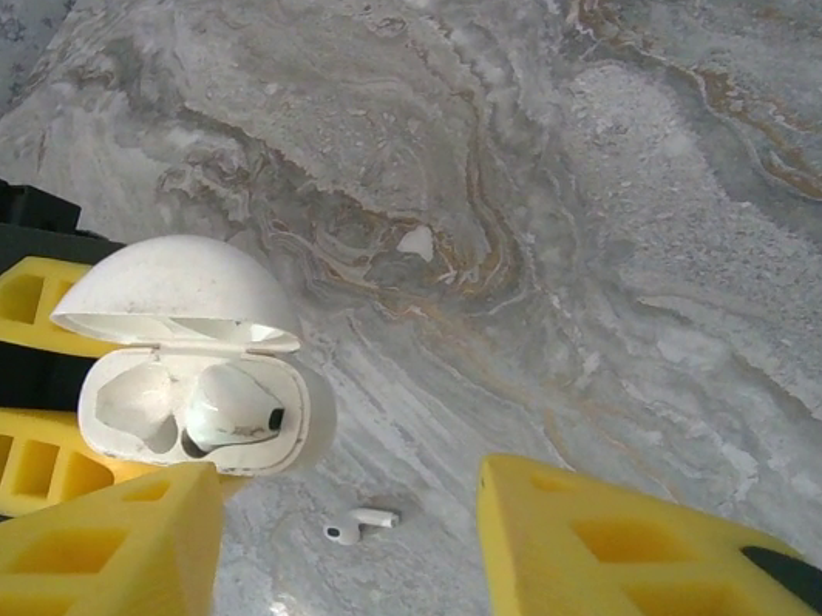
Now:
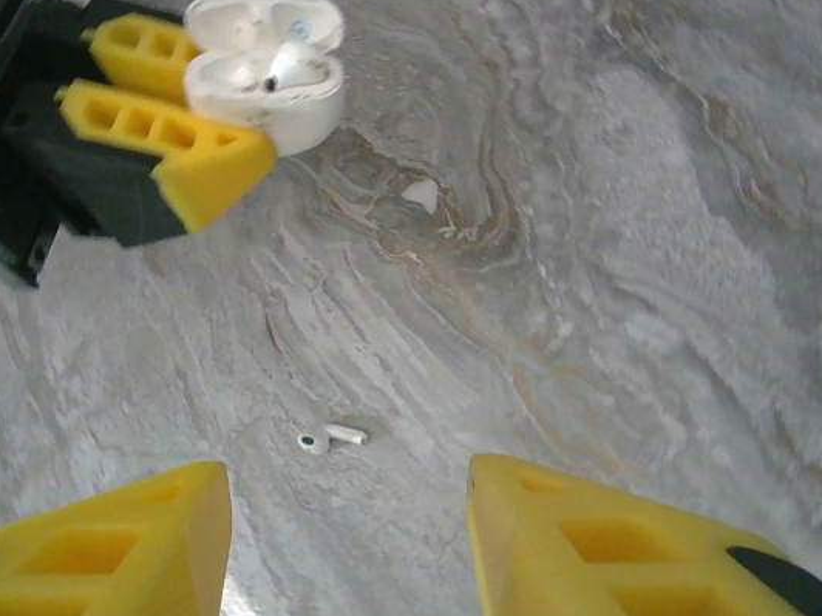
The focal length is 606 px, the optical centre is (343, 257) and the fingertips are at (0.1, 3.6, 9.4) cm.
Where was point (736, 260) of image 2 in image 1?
[772, 246]
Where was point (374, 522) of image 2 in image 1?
[419, 615]
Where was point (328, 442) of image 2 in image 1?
[358, 529]
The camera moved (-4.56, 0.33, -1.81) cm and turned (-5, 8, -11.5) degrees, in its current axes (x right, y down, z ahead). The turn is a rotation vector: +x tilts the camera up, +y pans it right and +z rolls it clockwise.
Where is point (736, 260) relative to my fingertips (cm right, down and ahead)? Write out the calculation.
In image 1: (772, 246)
Lens distortion: small
With the camera's turn undone = (772, 246) rotated by (5, -8, 11.5) degrees = (655, 267)
Parallax in x = 655 − 736 = -81 px
Pixels from centre = 655 − 343 = 312 px
Depth = (focal length × move right − pixels from centre × move ahead) / parallax = (606 × (-4.56) − 312 × (-1.81)) / (-81) = (-2763.36 − (-564.72)) / (-81) = -2198.64 / (-81) = 27.1 cm
Right of the camera ≈ 17.8 cm
Down from the camera ≈ 0.1 cm
Offset = (right, down, depth) − fingertips = (17.8, 0.1, 27.1) − (0.1, 3.6, 9.4) = (17.7, -3.5, 17.7) cm
Between the fingers? no
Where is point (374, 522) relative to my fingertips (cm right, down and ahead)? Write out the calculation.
In image 1: (419, 615)
Lens distortion: small
With the camera's turn undone = (419, 615) rotated by (5, -8, 11.5) degrees = (269, 547)
Parallax in x = 269 − 374 = -105 px
Pixels from centre = 269 − 343 = -74 px
Depth = (focal length × move right − pixels from centre × move ahead) / parallax = (606 × (-4.56) − (-74) × (-1.81)) / (-105) = (-2763.36 − 133.94) / (-105) = -2897.3 / (-105) = 27.6 cm
Right of the camera ≈ 1.4 cm
Down from the camera ≈ 12.2 cm
Offset = (right, down, depth) − fingertips = (1.4, 12.2, 27.6) − (0.1, 3.6, 9.4) = (1.3, 8.6, 18.2) cm
Between the fingers? no
